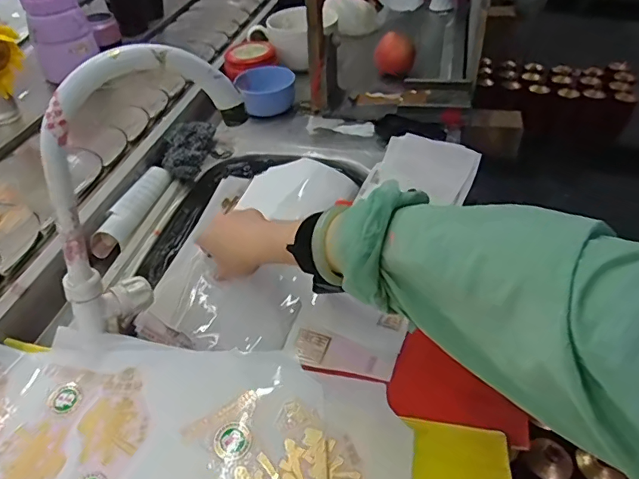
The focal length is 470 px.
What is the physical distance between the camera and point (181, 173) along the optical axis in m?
0.707

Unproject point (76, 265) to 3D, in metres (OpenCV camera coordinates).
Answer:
(-0.230, 0.024, 0.426)

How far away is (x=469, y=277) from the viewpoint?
30.7cm

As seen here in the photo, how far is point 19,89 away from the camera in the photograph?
33.62 inches

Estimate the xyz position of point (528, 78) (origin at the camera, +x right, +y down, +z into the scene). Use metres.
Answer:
(0.868, -0.669, 2.068)

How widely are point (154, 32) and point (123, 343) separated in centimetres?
95.4

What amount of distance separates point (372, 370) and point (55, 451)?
307 mm

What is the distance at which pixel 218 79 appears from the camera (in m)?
0.408

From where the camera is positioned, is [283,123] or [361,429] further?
[283,123]

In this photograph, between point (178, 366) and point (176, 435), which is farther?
point (178, 366)

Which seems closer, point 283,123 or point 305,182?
point 305,182

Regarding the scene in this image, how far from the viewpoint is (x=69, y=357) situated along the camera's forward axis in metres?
0.463

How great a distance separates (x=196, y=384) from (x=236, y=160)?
1.382 feet

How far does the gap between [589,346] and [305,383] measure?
268 mm

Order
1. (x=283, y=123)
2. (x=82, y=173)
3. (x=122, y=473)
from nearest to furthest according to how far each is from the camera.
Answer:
(x=122, y=473) < (x=82, y=173) < (x=283, y=123)

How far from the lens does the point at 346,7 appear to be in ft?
3.715

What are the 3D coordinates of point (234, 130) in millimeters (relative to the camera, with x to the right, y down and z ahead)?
(-148, -187, 807)

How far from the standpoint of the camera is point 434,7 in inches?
50.66

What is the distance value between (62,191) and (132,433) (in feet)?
0.750

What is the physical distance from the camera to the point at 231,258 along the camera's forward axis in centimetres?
51.4

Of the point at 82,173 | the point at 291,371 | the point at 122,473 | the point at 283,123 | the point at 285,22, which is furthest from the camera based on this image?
the point at 285,22

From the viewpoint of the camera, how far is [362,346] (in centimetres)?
48.9

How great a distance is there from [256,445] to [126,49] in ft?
1.141
